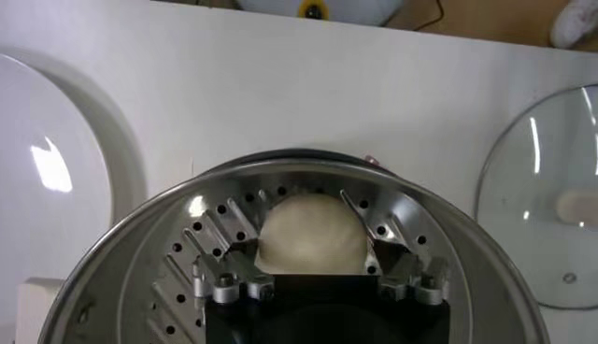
How far into the scene is the perforated floor near x=178, y=279, counting from the camera?
[a] 14.0 cm
[b] 23.8 cm
b
hey which is further back, the spot at pixel x=578, y=154 or the spot at pixel x=348, y=156
[a] the spot at pixel x=348, y=156
[b] the spot at pixel x=578, y=154
b
What distance separates the spot at pixel x=81, y=194 from the camera?
[a] 17.6 cm
[b] 8.5 cm
[c] 4.1 cm
[d] 36.4 cm
d
Estimate the camera's range to the spot at pixel x=35, y=121.
[a] 35.6 cm
[b] 16.8 cm
a
Depth estimate for the spot at pixel x=575, y=244, please.
[a] 40.3 cm
[b] 86.5 cm
a
More than 20 cm between the camera and the spot at pixel x=127, y=78?
[a] No
[b] Yes
b
